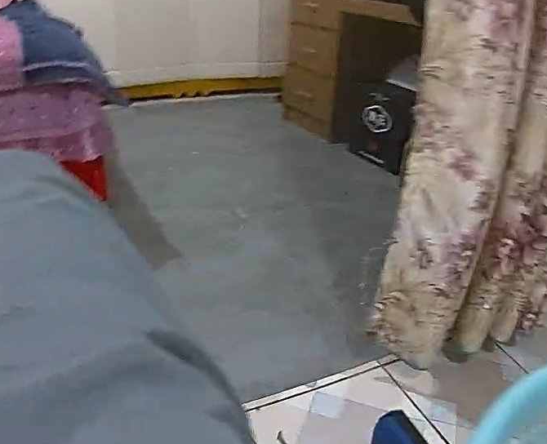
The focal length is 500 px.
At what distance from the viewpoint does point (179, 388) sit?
197mm

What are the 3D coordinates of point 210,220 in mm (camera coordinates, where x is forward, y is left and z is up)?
(1414, 178, 4)

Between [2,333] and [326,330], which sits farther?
[326,330]

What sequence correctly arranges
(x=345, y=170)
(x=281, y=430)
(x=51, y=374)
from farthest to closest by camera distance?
1. (x=345, y=170)
2. (x=281, y=430)
3. (x=51, y=374)

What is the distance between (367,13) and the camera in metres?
1.73

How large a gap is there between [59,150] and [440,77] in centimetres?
83.0

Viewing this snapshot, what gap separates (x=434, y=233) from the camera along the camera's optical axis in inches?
29.90

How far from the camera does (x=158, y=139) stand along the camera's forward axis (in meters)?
2.00

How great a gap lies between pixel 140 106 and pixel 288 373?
1.88m

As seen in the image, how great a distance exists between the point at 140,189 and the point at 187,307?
0.62 meters

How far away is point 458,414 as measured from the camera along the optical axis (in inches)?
32.84

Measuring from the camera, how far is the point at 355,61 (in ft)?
6.47

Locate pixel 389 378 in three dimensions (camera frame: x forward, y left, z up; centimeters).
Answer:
(91.3, -23.1, -28.9)

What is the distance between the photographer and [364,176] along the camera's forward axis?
181.7 cm

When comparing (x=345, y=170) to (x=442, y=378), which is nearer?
(x=442, y=378)

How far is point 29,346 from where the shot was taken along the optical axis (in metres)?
0.20

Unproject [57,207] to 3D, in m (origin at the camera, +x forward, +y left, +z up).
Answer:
(0.314, 0.143, 0.011)

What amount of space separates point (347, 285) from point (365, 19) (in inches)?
47.53

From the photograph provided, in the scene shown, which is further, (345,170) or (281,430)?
(345,170)

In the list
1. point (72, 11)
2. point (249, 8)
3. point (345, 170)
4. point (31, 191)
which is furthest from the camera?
point (249, 8)

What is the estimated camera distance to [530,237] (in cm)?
84.5

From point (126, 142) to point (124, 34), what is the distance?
2.553ft

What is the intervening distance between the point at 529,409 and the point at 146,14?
255.4 cm
